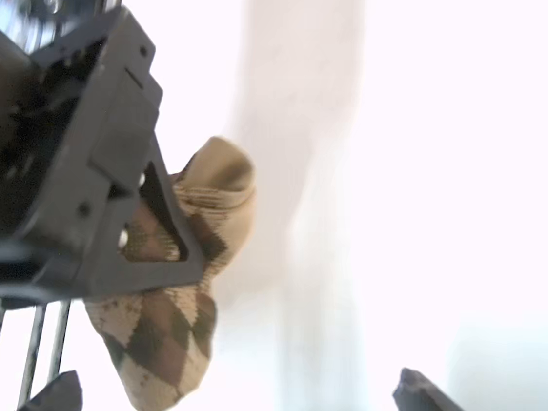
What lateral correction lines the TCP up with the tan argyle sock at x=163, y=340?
2.7 cm to the left.

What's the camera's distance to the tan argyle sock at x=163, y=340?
12.7 cm.

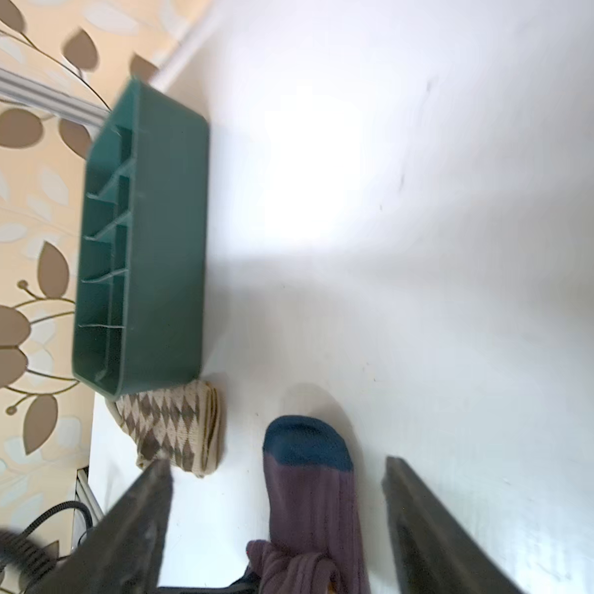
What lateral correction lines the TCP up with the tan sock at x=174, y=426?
11.2 cm to the left.

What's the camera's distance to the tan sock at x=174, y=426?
37.6 cm.

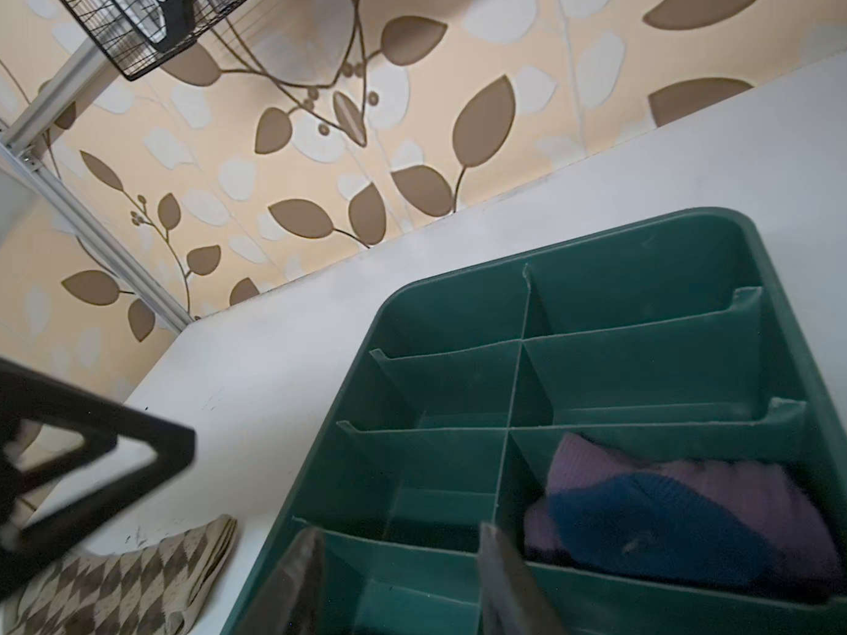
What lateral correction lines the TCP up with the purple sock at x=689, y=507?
9.9 cm to the right.

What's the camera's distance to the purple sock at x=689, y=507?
13.9 cm.

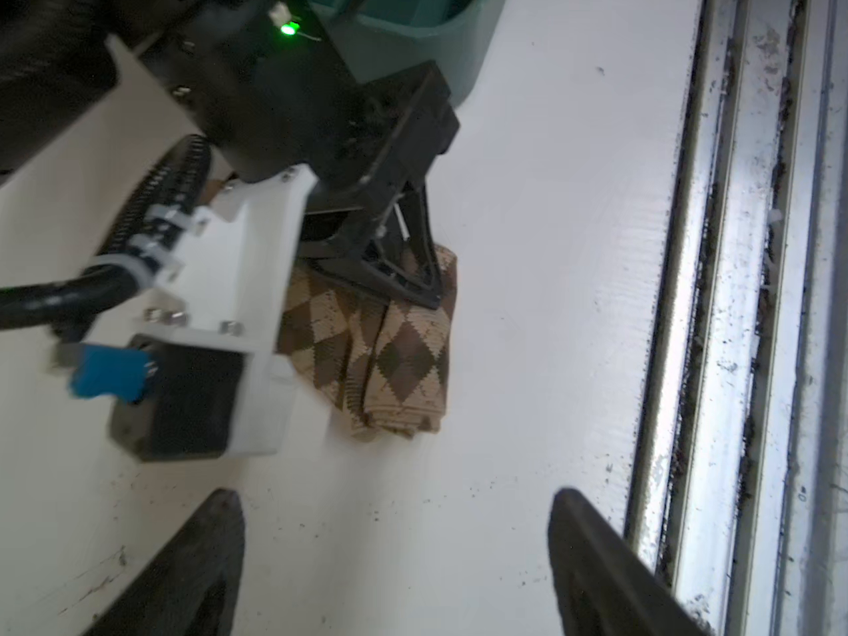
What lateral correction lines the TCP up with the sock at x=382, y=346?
0.5 cm to the left.

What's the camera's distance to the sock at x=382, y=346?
21.7 cm.

